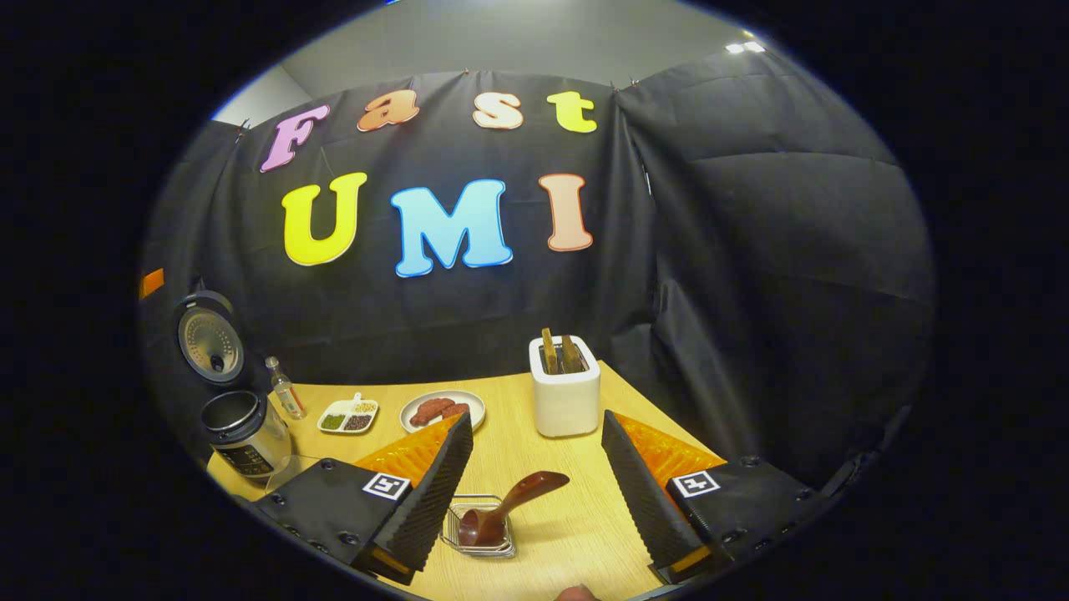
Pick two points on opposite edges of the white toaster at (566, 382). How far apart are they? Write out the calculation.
Physical size: about 10.5 cm
Edge pixels: (533, 386), (599, 379)
Size in the image = sqrt((599 - 533)^2 + (386 - 379)^2) = 66 px
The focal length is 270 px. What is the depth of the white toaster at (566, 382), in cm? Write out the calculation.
Distance = focal length * physical size / size in the image = 270 * 10.5 / 66 = 43.0 cm
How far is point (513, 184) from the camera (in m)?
0.849
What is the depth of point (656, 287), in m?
0.993
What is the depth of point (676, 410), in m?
0.841
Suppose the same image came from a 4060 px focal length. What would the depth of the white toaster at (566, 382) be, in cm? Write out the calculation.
Distance = focal length * physical size / size in the image = 4060 * 10.5 / 66 = 645.9 cm
